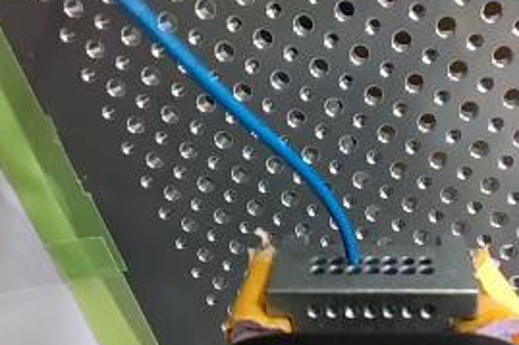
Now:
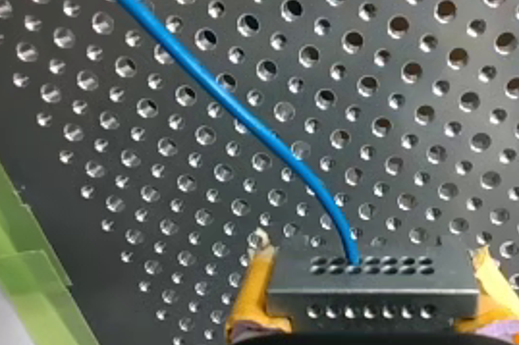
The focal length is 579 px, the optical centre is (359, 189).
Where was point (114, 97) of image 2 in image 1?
[175, 92]
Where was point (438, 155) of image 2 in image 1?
[480, 150]
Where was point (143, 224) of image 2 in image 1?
[198, 213]
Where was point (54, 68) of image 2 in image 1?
[120, 64]
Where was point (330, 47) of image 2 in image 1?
[380, 45]
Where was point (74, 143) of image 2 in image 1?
[135, 135]
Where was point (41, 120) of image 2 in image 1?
[105, 113]
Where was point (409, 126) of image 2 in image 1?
[453, 121]
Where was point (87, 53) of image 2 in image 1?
[151, 50]
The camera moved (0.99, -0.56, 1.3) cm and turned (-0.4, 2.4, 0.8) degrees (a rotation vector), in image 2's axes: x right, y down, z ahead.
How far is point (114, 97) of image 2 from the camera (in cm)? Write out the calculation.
In image 1: (175, 92)
Lens distortion: small
Corrected for the turn = (175, 92) rotated by (0.4, -2.4, -0.8) degrees = (146, 89)
Parallax in x = 146 - 114 = 32 px
Pixels from centre = 146 - 359 = -213 px
Depth = (focal length * move right - pixels from centre * move ahead) / parallax = (579 * 0.99 - (-213) * 1.3) / 32 = (573.21 - (-276.9)) / 32 = 850.11 / 32 = 26.6 cm
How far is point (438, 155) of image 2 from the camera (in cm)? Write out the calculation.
In image 1: (480, 150)
Lens distortion: small
Corrected for the turn = (480, 150) rotated by (0.4, -2.4, -0.8) degrees = (454, 145)
Parallax in x = 454 - 438 = 16 px
Pixels from centre = 454 - 359 = 95 px
Depth = (focal length * move right - pixels from centre * move ahead) / parallax = (579 * 0.99 - 95 * 1.3) / 16 = (573.21 - 123.5) / 16 = 449.71 / 16 = 28.1 cm
